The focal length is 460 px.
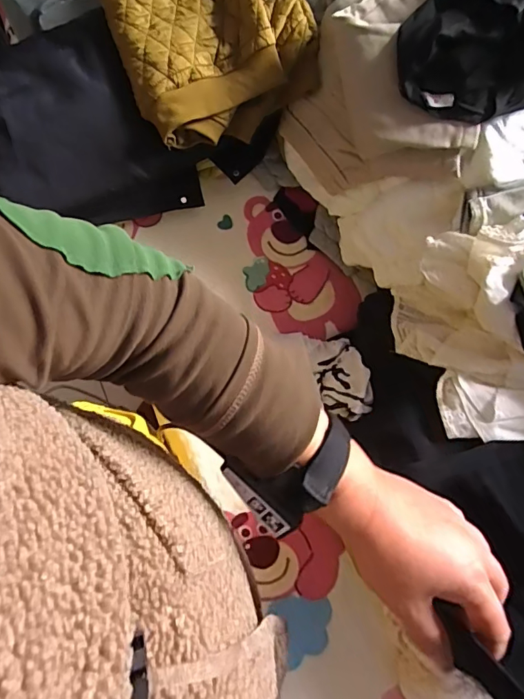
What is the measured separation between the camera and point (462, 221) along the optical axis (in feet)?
2.16

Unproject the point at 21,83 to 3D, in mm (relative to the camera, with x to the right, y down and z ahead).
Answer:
(-393, -433, 645)

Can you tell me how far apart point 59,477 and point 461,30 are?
2.087 ft

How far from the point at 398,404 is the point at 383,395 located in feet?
0.08

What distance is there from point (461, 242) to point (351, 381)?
10.84 inches

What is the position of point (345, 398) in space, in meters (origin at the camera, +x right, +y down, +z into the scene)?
(0.124, 0.067, 0.791)

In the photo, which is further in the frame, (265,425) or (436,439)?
(436,439)

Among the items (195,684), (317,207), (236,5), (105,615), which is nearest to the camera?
(105,615)

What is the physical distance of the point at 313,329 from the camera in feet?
2.86

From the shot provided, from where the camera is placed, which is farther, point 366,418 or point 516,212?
point 366,418

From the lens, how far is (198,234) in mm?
840

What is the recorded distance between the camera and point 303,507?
1.138 feet

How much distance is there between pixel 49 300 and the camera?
0.21 metres

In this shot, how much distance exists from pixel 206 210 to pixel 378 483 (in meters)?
0.62

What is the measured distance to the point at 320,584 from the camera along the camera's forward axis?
853 millimetres

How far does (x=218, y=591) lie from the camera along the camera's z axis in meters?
0.30

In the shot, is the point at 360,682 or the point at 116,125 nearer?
the point at 116,125

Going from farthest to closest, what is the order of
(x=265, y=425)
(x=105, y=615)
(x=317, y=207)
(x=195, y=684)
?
1. (x=317, y=207)
2. (x=265, y=425)
3. (x=195, y=684)
4. (x=105, y=615)

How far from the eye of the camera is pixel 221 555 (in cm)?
32.3

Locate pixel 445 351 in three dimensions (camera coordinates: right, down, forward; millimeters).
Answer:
(255, -8, 720)

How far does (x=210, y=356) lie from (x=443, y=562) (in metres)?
0.20

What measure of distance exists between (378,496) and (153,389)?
0.17m

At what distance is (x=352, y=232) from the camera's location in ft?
2.57
